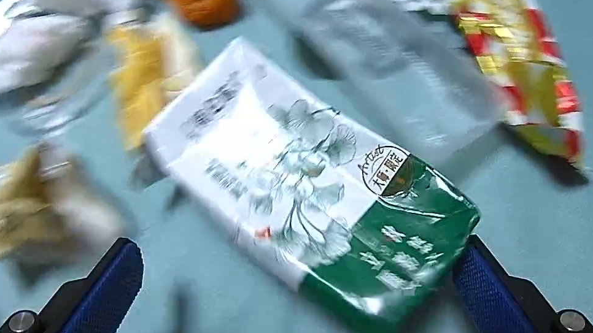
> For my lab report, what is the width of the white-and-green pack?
52 mm
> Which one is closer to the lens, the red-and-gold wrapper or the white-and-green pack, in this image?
the white-and-green pack
